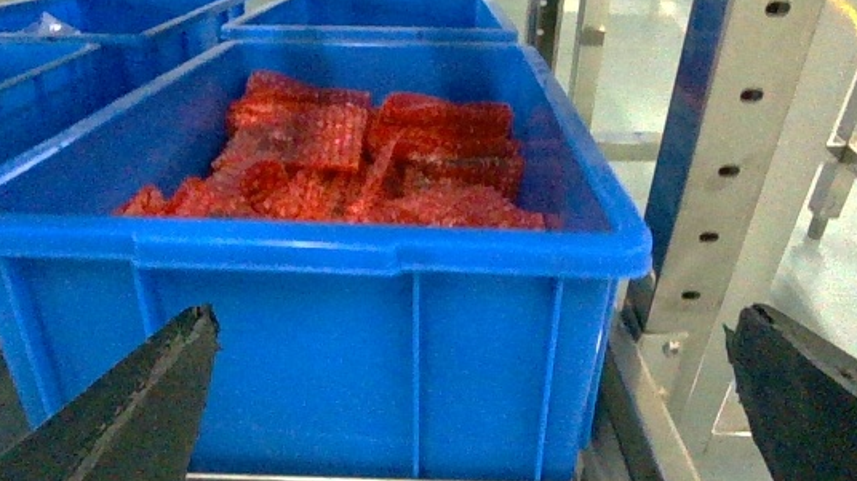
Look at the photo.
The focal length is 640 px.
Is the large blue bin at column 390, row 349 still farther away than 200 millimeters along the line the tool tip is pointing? No
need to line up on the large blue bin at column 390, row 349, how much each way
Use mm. Left: 21 millimeters; down: 161 millimeters
